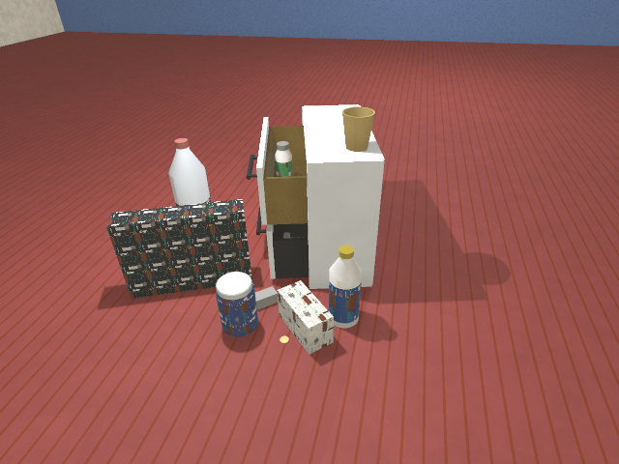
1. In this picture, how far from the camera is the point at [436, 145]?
Roughly 1721 mm.
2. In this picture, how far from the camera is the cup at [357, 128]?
Roughly 829 mm.
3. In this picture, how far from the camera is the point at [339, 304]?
Roughly 868 mm.
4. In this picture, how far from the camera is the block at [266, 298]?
Roughly 949 mm.
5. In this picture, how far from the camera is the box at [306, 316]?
Roughly 830 mm.
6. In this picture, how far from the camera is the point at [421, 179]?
Roughly 1475 mm.
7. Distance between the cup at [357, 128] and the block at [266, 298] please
Roughly 424 mm.
